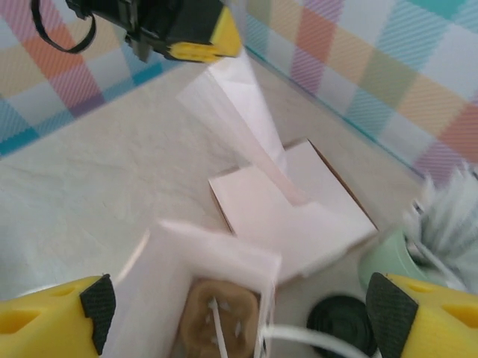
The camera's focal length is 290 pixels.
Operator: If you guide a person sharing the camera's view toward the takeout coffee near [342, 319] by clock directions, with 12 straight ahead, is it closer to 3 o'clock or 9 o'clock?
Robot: 3 o'clock
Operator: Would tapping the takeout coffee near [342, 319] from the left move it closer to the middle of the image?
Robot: no
